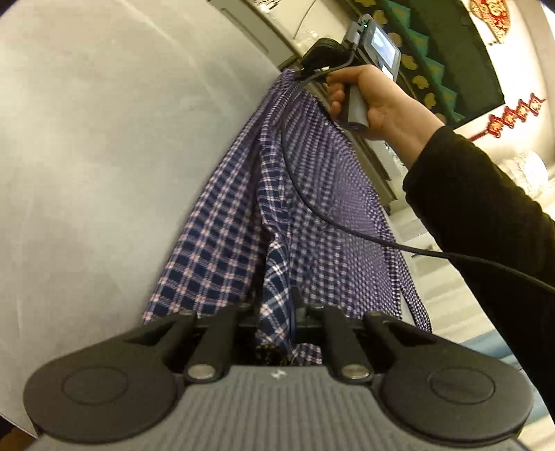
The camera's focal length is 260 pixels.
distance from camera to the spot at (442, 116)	146.1 cm
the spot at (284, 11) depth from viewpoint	123.8 cm
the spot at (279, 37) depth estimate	113.0 cm
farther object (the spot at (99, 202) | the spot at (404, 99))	the spot at (404, 99)
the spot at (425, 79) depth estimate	132.0 cm
